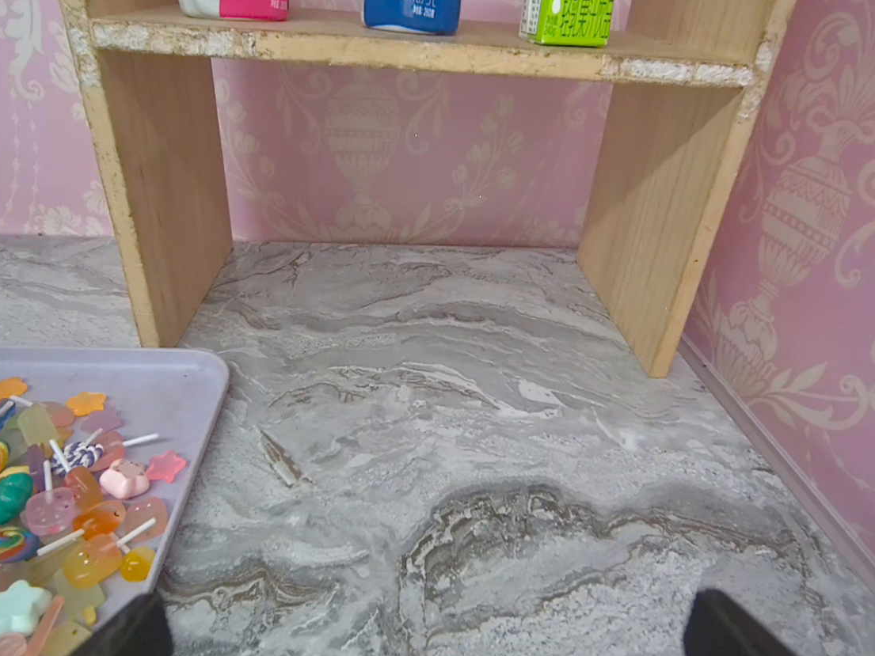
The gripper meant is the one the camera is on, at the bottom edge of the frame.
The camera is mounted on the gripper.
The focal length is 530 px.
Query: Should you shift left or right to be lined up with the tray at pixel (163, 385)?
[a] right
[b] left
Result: [b] left
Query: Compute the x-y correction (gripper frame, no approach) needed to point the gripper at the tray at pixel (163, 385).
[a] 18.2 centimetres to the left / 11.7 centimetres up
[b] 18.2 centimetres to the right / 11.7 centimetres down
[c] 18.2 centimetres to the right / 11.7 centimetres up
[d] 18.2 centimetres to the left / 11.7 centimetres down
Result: [d] 18.2 centimetres to the left / 11.7 centimetres down
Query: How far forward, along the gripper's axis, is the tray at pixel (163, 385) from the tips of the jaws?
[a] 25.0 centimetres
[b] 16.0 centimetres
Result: [a] 25.0 centimetres
